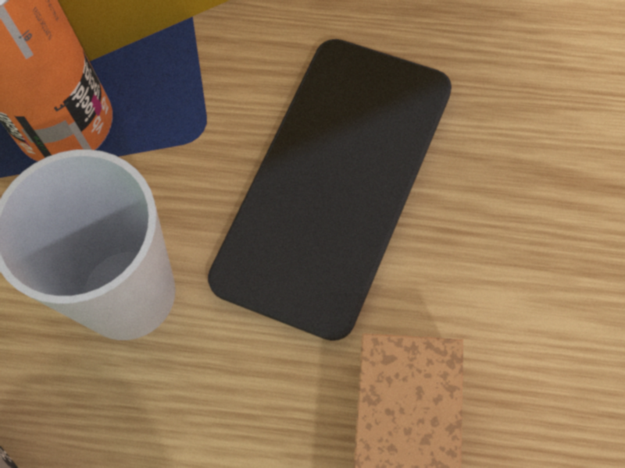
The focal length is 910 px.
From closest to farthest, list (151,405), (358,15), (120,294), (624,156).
(120,294)
(151,405)
(624,156)
(358,15)

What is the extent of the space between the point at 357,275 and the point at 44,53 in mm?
175

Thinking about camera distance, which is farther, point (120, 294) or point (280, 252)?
point (280, 252)

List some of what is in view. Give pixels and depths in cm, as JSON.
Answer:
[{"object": "phone", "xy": [330, 189], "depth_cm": 45.3}]

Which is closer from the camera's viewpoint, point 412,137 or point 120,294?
point 120,294

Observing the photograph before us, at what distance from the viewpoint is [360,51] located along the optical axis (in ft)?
1.59

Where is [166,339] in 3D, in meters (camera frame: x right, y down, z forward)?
(-0.071, 0.051, 0.437)

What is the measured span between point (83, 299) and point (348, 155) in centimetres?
16.5

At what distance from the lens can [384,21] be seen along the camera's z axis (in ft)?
1.64

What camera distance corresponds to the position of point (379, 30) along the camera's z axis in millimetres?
498

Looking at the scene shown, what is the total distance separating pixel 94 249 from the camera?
0.44 m

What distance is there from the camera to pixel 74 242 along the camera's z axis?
426 mm

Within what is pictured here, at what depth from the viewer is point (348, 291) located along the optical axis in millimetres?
432

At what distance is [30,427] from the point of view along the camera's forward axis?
1.395 feet

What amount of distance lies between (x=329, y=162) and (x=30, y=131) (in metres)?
0.15

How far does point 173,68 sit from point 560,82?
20.8cm

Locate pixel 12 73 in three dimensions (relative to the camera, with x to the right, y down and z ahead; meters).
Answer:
(-0.131, -0.070, 0.394)

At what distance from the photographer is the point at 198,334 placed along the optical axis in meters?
0.44
